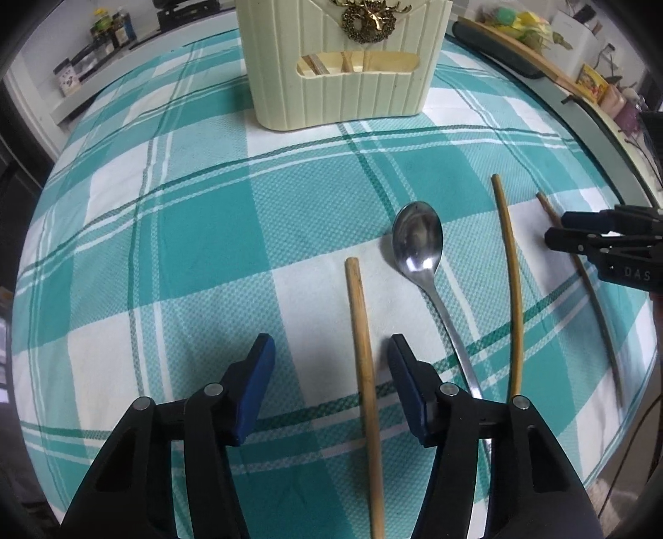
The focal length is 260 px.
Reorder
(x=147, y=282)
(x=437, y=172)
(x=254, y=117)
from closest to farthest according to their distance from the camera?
(x=147, y=282) → (x=437, y=172) → (x=254, y=117)

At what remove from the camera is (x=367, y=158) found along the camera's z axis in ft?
0.560

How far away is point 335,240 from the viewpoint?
0.145 meters

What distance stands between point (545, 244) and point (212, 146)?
0.934ft

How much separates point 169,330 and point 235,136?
15.9cm

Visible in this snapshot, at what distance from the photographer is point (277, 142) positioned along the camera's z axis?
178mm

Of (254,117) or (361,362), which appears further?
(254,117)

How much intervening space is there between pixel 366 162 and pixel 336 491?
204 mm

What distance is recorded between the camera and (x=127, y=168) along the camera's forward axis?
174 mm

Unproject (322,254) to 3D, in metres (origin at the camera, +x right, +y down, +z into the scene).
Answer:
(-0.004, -0.011, 0.142)

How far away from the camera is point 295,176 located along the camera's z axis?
6.41 inches

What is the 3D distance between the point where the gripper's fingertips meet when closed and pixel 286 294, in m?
0.033

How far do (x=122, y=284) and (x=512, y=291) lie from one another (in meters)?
0.257

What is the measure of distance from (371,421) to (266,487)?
66 millimetres

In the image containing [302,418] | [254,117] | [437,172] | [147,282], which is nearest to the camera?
[302,418]

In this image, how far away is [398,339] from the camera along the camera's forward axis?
0.360 ft

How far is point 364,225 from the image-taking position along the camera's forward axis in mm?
149

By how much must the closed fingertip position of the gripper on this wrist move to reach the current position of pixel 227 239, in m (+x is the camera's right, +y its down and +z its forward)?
(-0.061, -0.056, 0.014)

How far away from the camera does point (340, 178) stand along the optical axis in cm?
16.3

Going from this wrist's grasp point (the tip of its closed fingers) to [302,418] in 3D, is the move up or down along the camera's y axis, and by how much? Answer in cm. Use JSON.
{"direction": "down", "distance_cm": 3.5}

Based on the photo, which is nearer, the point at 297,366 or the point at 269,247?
the point at 297,366

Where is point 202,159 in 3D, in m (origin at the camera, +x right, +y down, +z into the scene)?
(-0.102, -0.093, 0.172)

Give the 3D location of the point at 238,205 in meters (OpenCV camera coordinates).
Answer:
(-0.058, -0.045, 0.154)

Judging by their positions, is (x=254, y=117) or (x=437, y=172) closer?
(x=437, y=172)

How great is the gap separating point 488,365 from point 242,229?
0.166 metres

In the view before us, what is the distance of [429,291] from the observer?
13.4 centimetres

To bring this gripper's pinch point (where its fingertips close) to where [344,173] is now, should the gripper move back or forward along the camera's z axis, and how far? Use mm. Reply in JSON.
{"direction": "forward", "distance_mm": 34}
